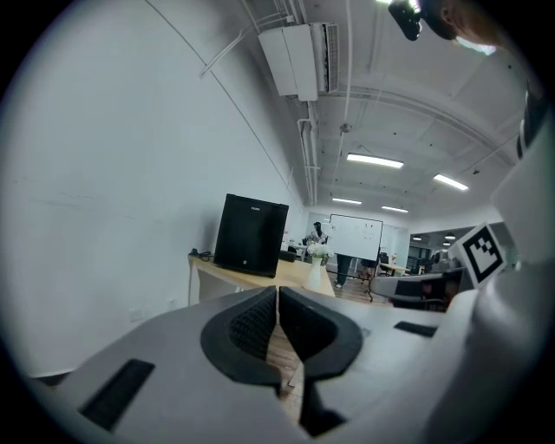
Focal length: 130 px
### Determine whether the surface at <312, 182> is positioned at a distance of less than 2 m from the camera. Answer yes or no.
no

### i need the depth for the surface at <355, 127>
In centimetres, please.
242

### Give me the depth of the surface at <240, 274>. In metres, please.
0.79

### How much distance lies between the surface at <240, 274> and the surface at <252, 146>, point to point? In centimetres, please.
143

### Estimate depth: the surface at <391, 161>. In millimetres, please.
2075

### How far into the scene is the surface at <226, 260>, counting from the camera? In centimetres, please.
79

